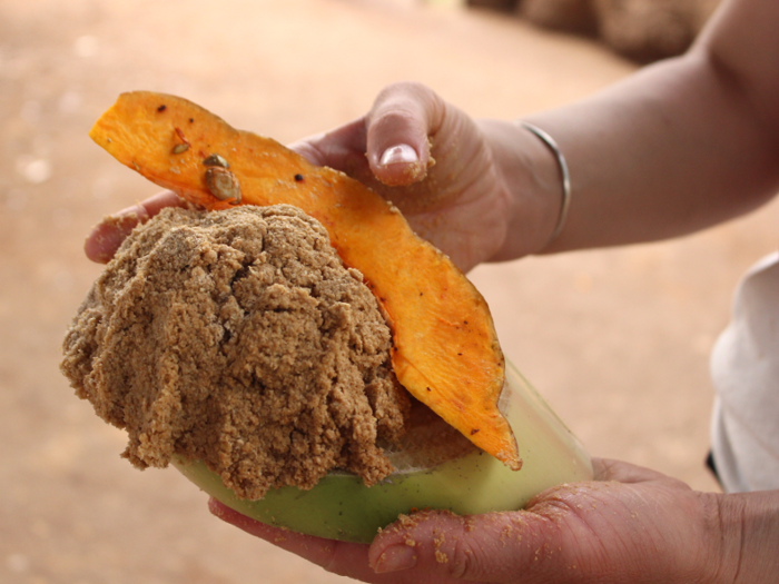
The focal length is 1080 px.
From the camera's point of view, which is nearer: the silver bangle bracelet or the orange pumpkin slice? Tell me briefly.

Going with the orange pumpkin slice.

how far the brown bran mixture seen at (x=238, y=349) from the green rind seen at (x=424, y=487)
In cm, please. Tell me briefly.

7.9 cm or so.

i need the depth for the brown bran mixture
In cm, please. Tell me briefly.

Looks like 35.7 cm.

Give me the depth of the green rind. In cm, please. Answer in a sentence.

It's roughly 37.0 cm from the lens.

